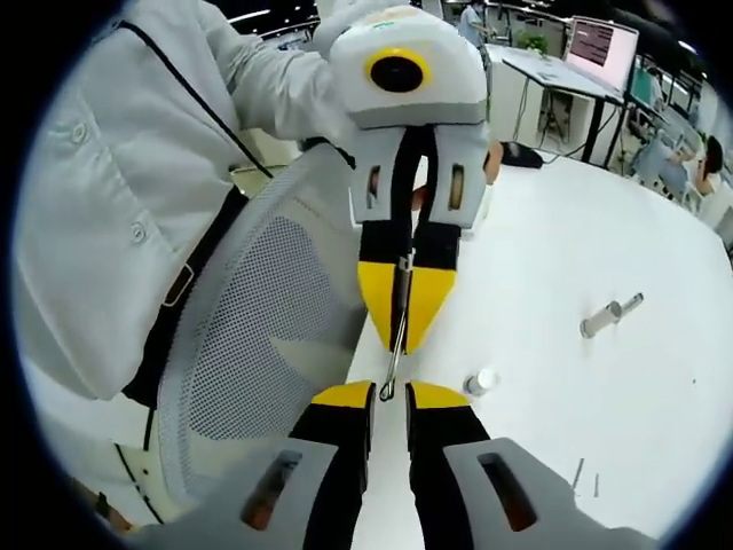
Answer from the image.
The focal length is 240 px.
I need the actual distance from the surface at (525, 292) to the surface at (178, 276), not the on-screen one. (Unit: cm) Somewhere around 36.3 cm.
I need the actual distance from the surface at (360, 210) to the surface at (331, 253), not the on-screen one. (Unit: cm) Somewhere around 18.4 cm.
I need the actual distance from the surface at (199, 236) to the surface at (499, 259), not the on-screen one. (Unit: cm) Somewhere around 33.4 cm.
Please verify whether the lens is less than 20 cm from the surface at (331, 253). No
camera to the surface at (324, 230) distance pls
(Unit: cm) Around 28.9 cm.
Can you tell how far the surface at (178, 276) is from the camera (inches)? That's 5.8 in.
